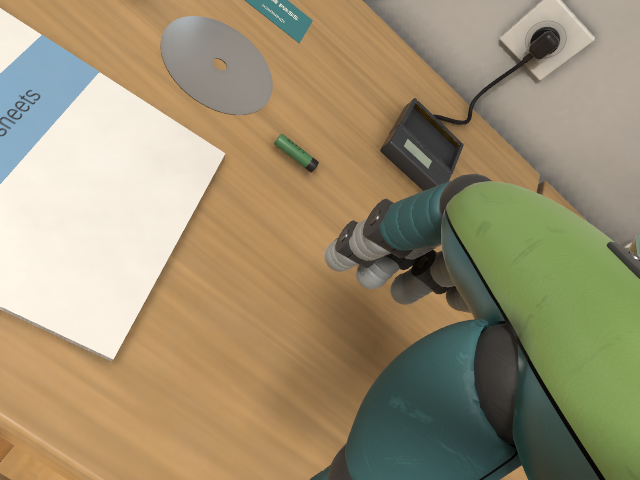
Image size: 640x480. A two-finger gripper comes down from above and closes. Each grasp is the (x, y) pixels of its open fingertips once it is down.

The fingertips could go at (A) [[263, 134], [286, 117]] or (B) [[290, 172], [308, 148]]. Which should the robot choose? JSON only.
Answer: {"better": "B", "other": "misses"}

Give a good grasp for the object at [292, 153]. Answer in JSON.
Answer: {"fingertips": [[285, 176], [302, 136]]}

